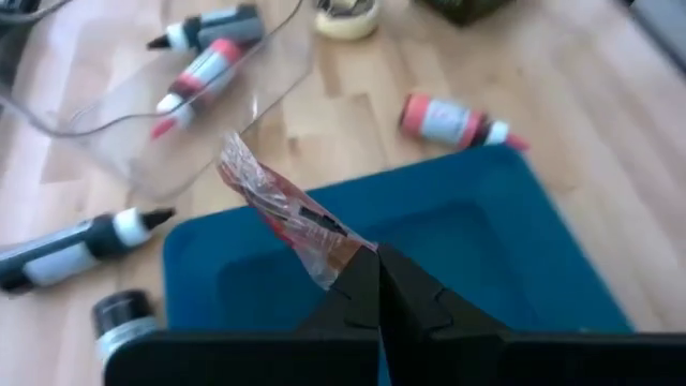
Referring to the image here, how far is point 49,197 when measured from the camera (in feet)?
0.981

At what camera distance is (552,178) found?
32.4 cm

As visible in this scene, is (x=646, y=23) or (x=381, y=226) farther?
(x=646, y=23)

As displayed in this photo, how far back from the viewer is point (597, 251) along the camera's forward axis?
0.292m

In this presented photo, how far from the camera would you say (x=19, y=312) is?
0.835 ft

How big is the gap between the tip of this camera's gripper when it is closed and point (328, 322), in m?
0.052

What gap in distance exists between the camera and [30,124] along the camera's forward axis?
336 mm

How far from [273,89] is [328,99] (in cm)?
5.9

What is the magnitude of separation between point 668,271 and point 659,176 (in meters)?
0.099

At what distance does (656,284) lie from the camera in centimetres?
28.0

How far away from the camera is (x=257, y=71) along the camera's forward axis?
37.6 centimetres

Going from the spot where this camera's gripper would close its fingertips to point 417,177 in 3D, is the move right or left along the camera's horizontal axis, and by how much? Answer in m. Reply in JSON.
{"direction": "right", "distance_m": 0.043}

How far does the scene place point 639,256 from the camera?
0.952 ft

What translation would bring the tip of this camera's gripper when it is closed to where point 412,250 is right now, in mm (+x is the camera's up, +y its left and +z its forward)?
(-26, -44, 177)

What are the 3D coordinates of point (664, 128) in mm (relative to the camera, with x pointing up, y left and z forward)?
(71, -330, 357)

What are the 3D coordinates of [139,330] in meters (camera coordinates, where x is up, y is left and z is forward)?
(-0.088, 0.134, 0.224)

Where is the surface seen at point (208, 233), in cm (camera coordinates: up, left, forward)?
(-2.5, 9.4, 23.6)

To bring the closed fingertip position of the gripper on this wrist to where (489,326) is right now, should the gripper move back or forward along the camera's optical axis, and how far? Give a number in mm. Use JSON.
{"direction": "back", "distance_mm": 52}

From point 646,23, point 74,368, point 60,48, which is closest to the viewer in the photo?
point 74,368

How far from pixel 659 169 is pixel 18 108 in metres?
0.631

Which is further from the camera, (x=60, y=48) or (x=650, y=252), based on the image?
(x=60, y=48)

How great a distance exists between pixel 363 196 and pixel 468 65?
234 millimetres

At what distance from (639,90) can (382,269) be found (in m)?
0.453

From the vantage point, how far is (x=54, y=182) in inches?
12.05

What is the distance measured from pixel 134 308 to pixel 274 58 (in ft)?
0.930

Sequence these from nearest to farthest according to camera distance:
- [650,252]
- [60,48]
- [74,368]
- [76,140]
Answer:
1. [74,368]
2. [650,252]
3. [76,140]
4. [60,48]

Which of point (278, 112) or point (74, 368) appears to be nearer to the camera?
point (74, 368)
